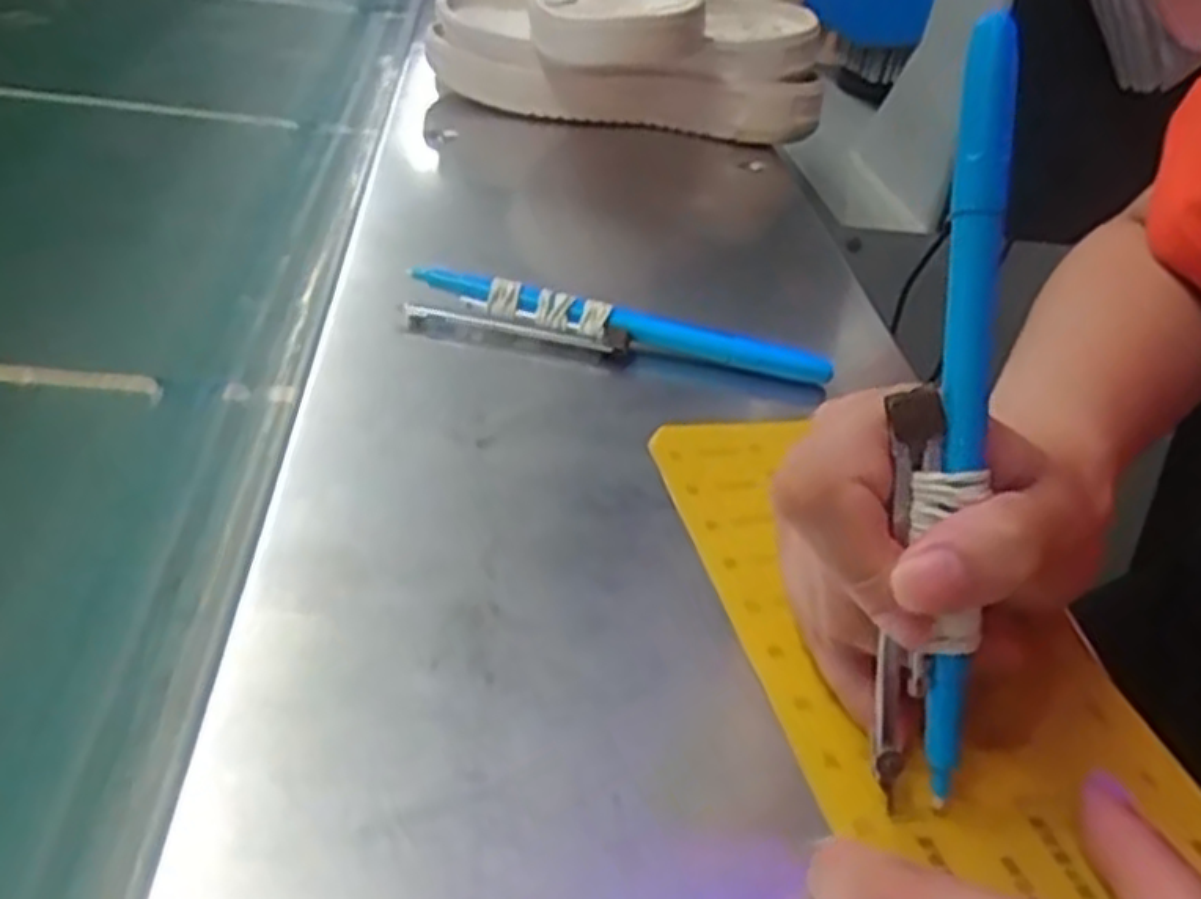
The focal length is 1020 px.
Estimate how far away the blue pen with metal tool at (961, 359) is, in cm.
22.0
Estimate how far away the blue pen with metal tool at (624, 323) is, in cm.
39.5
